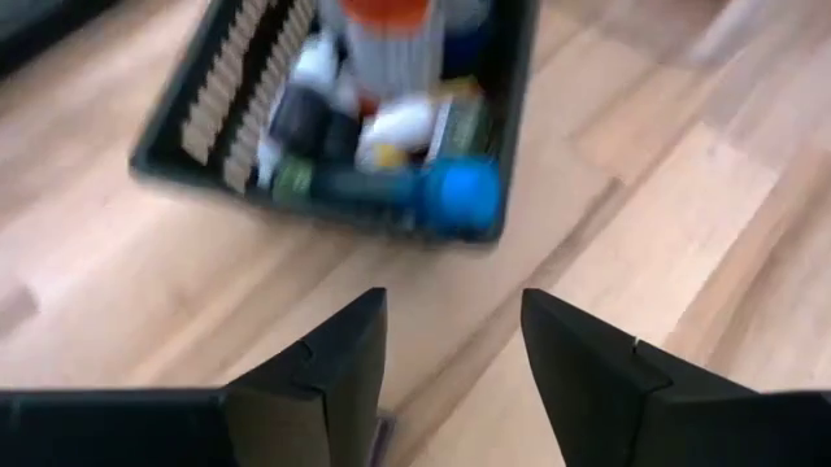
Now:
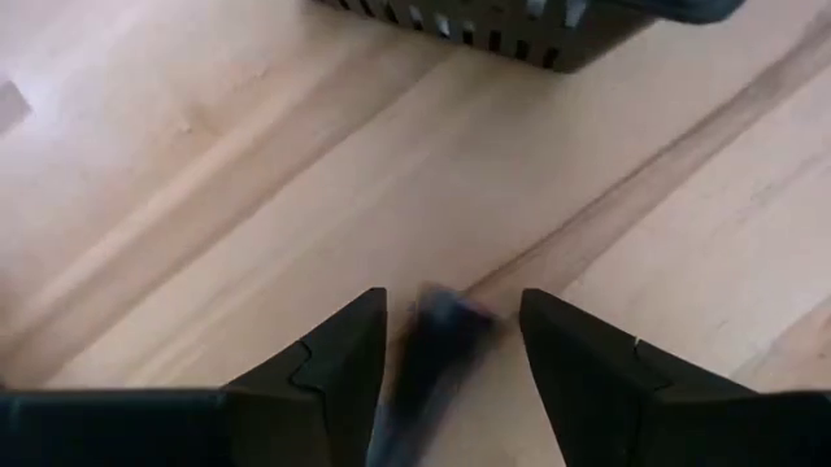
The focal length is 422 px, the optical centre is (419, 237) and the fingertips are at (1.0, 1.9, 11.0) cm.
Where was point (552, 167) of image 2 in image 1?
[441, 313]
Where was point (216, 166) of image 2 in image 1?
[199, 332]
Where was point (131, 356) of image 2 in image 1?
out of view
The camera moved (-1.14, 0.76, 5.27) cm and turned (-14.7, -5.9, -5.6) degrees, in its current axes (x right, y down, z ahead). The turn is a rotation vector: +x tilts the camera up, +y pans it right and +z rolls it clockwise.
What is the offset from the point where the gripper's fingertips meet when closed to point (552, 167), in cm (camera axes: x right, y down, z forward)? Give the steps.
Same point in image 1: (441, 313)
Lens distortion: small
Corrected for the turn = (441, 313) rotated by (14.7, 5.9, 5.6) degrees = (482, 208)
Parallax in x = 482 - 552 = -70 px
Pixels from centre = 482 - 419 = 63 px
Depth = (focal length · move right - pixels from centre · move ahead) / parallax = (422 · (-1.14) - 63 · 5.27) / (-70) = (-481.08 - 332.01) / (-70) = -813.09 / (-70) = 11.6 cm
Right of the camera = (x - centre x) · depth / focal length = (552 - 419) · 11.6 / 422 = 3.7 cm
Down from the camera = (y - centre y) · depth / focal length = (167 - 237) · 11.6 / 422 = -1.9 cm
Offset = (right, down, depth) - fingertips = (3.7, -1.9, 11.6) - (1.0, 1.9, 11.0) = (2.7, -3.8, 0.6) cm
Between the fingers? no
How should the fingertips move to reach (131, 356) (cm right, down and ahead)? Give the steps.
Same point in image 1: out of view, so can't triangulate
Depth by eye ≈ 12.0 cm
Right of the camera = (x - centre x) · depth / focal length = (131 - 419) · 12.0 / 422 = -8.2 cm
Down from the camera = (y - centre y) · depth / focal length = (356 - 237) · 12.0 / 422 = 3.4 cm
Offset = (right, down, depth) - fingertips = (-8.2, 3.4, 12.0) - (1.0, 1.9, 11.0) = (-9.2, 1.5, 1.0) cm
Between the fingers? no
